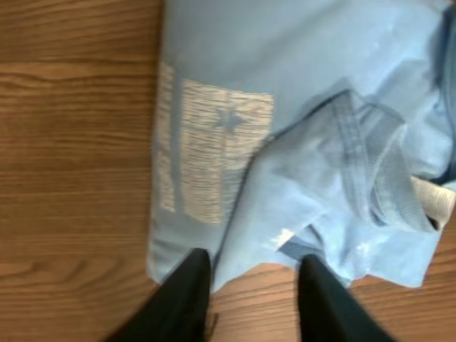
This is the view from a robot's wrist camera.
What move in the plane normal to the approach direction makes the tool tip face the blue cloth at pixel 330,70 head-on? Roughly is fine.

right 4 centimeters, up 1 centimeter

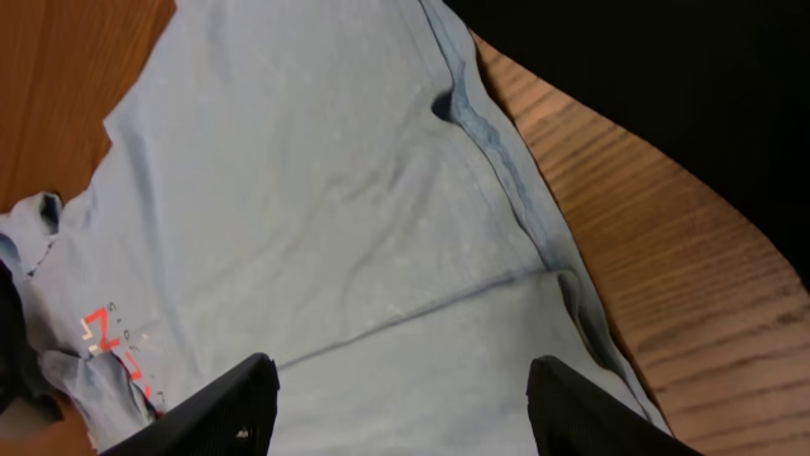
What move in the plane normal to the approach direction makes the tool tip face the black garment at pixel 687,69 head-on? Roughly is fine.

right 9 centimeters, up 6 centimeters

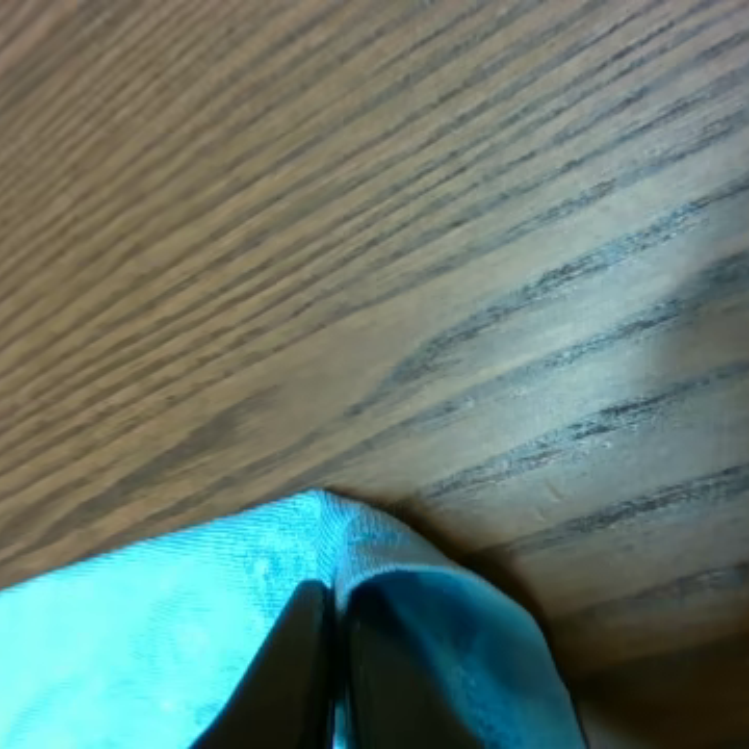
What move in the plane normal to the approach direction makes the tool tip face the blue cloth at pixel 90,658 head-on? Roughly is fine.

left 5 centimeters, down 4 centimeters

